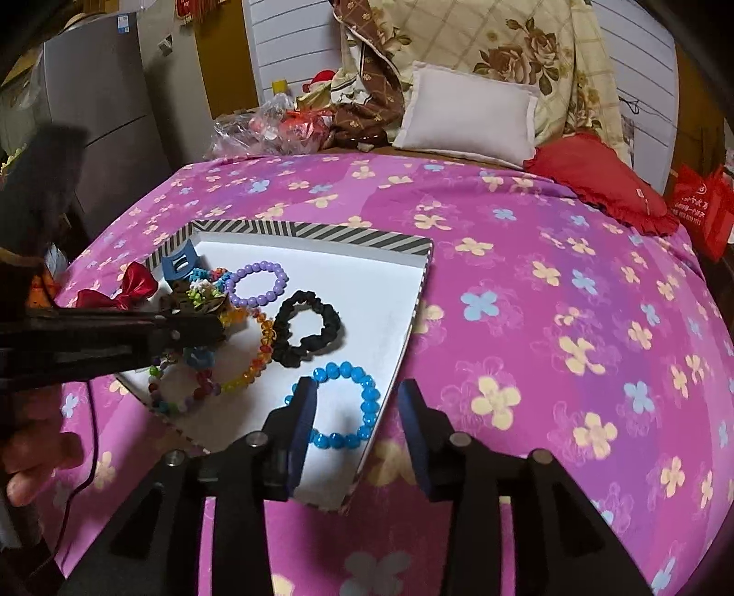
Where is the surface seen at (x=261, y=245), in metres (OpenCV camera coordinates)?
(-0.113, -0.084, 0.322)

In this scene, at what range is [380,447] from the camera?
0.160m

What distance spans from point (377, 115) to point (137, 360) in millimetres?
846

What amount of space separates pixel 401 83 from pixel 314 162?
0.476 metres

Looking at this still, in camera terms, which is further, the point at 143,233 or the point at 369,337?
the point at 143,233

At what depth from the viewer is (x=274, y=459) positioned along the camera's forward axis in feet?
0.239

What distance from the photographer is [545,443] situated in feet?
0.464

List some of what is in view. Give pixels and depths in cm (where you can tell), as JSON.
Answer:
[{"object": "rainbow bead bracelet", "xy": [262, 353]}, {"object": "purple bead bracelet", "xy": [257, 284]}, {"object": "black scrunchie", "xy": [308, 328]}, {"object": "white pillow", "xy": [468, 114], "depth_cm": 59.6}, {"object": "multicolour bead bracelet", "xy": [179, 390]}, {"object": "blue bead bracelet", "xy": [353, 404]}]

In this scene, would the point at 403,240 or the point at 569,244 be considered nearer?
the point at 403,240

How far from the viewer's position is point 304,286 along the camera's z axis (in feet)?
0.870

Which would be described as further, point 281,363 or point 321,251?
point 321,251

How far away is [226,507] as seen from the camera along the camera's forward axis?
0.050m

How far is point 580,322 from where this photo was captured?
203 millimetres

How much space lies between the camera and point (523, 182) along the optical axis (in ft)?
1.217

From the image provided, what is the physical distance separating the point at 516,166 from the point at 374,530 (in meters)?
0.805

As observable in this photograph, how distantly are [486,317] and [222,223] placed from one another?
0.326 m

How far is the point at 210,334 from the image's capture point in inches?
6.34

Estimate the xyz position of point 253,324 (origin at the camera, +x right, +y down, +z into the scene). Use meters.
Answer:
(-0.089, 0.010, 0.239)
